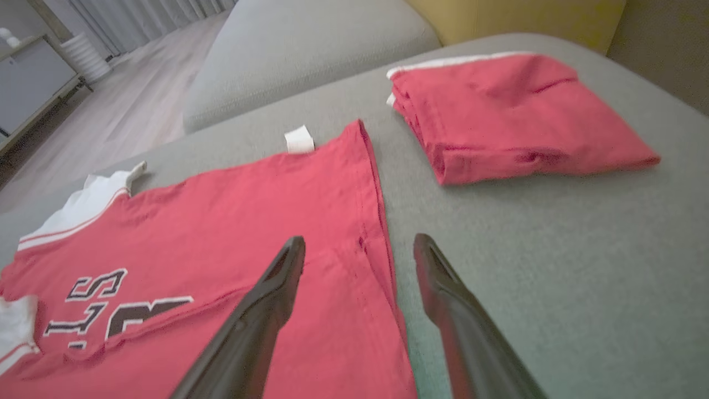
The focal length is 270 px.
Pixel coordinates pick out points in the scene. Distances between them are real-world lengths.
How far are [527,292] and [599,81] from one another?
0.257 m

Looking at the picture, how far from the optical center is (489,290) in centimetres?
16.1

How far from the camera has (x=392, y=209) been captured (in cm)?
20.9

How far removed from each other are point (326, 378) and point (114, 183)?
0.361m

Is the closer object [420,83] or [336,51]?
[420,83]

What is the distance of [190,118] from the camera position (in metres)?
0.542

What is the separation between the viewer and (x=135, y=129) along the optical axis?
1.454m

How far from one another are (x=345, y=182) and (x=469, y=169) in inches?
3.87

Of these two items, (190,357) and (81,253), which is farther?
(81,253)

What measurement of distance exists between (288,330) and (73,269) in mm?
245

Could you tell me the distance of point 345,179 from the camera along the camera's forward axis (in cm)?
23.4

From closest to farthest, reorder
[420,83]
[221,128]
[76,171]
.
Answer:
1. [420,83]
2. [221,128]
3. [76,171]

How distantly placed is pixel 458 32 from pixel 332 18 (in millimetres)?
267

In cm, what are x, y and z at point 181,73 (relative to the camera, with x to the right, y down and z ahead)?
(-119.2, -101.7, 183.8)

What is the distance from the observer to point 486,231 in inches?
7.18

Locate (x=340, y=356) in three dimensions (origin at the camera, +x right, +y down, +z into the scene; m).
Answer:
(-0.008, 0.076, 0.154)

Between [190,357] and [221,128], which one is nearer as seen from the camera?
[190,357]

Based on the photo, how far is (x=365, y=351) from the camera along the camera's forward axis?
0.496 ft

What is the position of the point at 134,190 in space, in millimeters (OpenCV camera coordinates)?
(-261, -37, 317)

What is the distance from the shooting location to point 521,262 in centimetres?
16.7

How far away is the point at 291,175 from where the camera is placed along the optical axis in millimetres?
254

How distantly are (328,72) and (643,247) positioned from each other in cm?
50.7

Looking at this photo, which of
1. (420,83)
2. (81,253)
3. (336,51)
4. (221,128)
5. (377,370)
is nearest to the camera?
(377,370)
